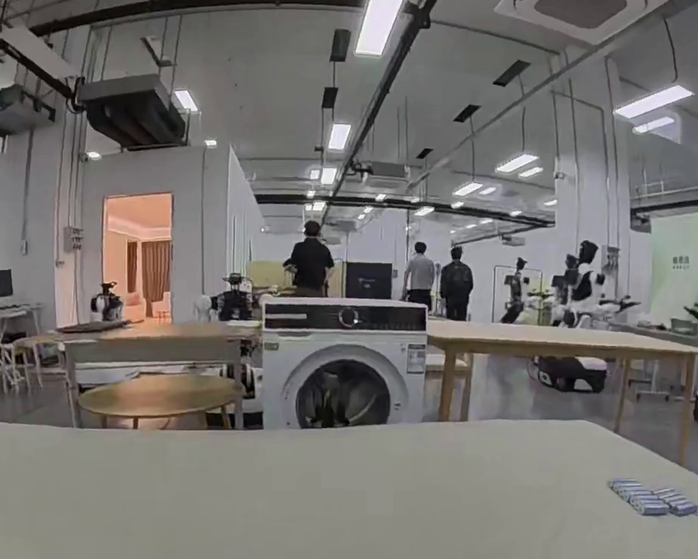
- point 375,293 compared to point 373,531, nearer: Point 373,531
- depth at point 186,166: 613 centimeters
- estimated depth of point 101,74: 539 centimeters
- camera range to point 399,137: 929 centimeters
